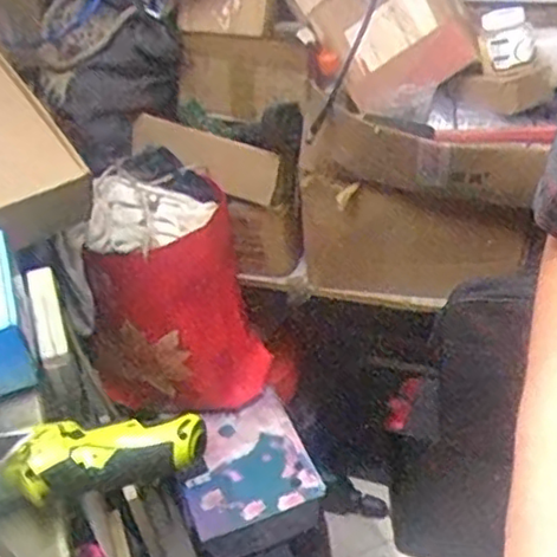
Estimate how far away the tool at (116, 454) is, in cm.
57.7
